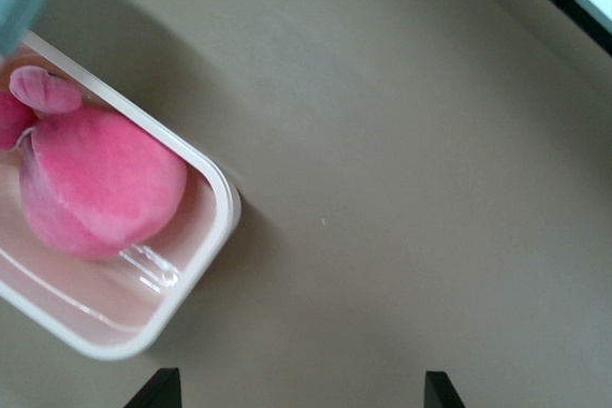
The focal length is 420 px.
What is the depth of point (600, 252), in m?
0.528
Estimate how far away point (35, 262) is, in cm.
49.1
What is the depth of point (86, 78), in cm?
41.4
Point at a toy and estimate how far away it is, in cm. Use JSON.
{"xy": [101, 185], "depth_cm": 43.0}
